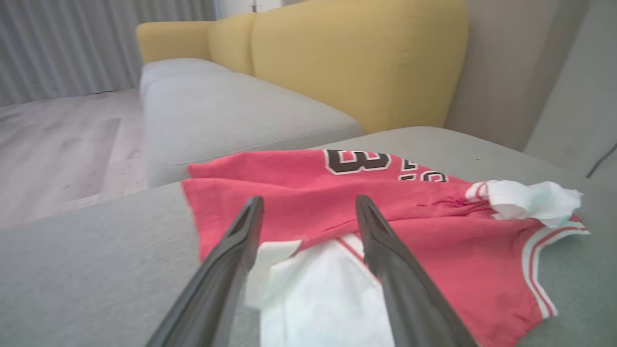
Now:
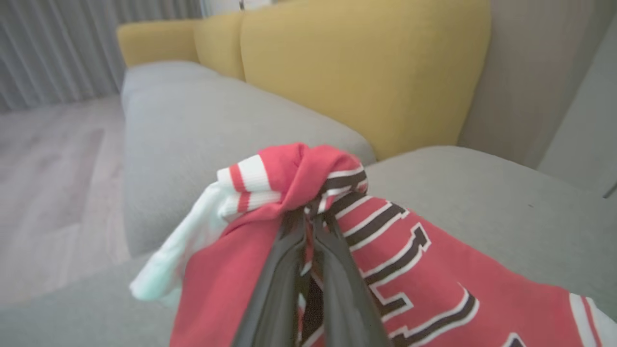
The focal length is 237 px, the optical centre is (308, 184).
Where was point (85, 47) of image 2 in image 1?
[105, 43]
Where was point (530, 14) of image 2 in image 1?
[504, 16]
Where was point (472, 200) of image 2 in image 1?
[429, 154]
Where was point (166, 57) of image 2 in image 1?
[181, 55]
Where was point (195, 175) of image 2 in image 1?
[210, 138]
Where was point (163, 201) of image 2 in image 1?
[182, 155]
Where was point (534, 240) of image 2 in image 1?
[470, 176]
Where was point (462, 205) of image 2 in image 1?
[419, 156]
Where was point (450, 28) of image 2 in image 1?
[430, 25]
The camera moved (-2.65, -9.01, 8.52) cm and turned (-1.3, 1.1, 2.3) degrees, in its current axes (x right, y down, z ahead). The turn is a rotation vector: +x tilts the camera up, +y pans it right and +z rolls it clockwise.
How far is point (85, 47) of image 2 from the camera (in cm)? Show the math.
In image 1: (105, 43)
Lens distortion: too large to triangulate
Depth ≈ 236.6 cm
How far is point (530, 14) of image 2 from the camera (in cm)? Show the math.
In image 1: (504, 16)
Lens distortion: too large to triangulate
Depth ≈ 53.0 cm
